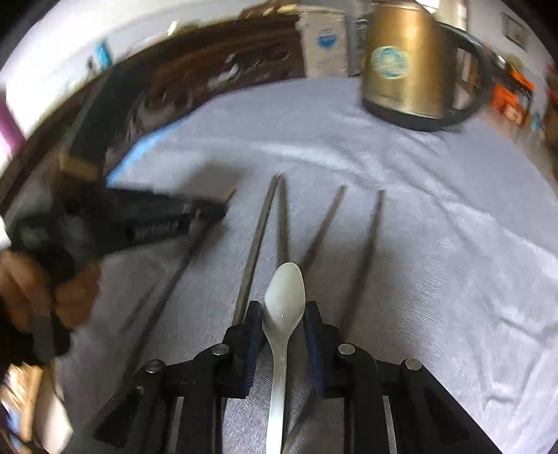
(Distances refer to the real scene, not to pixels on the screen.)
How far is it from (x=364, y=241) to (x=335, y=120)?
210 mm

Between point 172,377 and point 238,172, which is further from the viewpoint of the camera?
point 238,172

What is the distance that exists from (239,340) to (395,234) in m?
0.15

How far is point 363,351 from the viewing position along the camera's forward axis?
0.232ft

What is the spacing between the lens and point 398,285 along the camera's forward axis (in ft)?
0.47

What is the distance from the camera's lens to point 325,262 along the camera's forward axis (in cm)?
16.5

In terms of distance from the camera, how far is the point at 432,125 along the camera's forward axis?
0.814ft

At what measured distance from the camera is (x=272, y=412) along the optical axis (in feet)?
0.34

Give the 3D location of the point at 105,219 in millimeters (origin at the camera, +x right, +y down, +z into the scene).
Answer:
(-77, -6, 77)

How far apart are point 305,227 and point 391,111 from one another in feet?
0.77

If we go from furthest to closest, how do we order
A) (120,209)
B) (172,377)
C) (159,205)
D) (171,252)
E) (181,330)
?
(171,252)
(181,330)
(159,205)
(120,209)
(172,377)

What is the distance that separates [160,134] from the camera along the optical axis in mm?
374

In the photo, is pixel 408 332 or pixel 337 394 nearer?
pixel 337 394

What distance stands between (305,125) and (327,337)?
0.28 meters

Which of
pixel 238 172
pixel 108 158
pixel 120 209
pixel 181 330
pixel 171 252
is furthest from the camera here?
pixel 108 158

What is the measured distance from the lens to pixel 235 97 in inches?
16.65

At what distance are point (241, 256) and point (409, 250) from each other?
0.459ft

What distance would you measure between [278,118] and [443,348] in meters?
0.35

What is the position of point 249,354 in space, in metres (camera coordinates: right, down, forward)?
(-0.011, 0.048, 0.075)

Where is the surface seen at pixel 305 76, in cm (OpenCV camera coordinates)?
(10.0, -59.6, 72.4)

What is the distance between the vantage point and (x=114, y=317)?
0.16 metres

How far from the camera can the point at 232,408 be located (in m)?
0.11

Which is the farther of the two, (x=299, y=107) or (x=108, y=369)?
(x=299, y=107)
